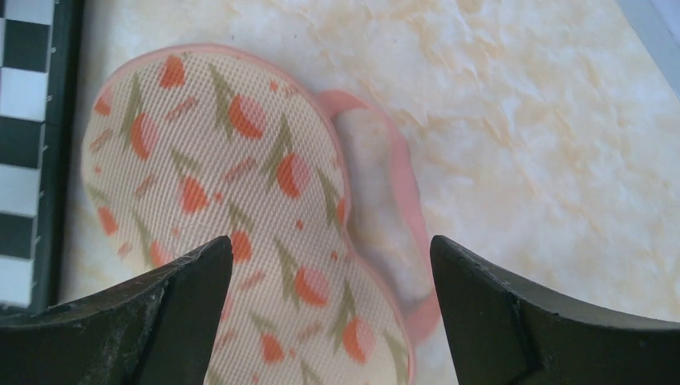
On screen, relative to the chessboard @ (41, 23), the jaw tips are lower.
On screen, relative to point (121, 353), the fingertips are higher.
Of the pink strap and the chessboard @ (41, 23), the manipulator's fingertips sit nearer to the pink strap.
